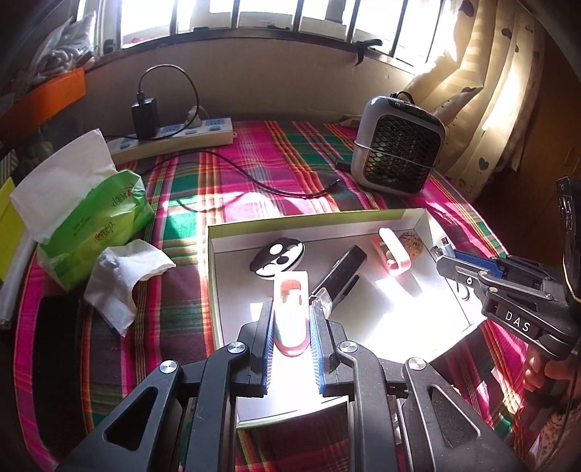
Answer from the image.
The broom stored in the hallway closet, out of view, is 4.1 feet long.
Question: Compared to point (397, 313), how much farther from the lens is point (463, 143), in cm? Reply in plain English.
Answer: 34.1 cm, approximately.

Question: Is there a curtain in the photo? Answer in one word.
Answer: Yes

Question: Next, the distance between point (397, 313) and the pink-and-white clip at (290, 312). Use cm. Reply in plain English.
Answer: About 12.2 cm apart.

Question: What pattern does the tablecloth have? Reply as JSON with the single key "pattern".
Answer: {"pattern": "plaid"}

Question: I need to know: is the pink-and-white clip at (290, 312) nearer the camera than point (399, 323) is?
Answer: Yep

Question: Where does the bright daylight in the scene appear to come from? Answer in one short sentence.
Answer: It comes from the windows at the back.

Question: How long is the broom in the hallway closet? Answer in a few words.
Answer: 4.1 feet

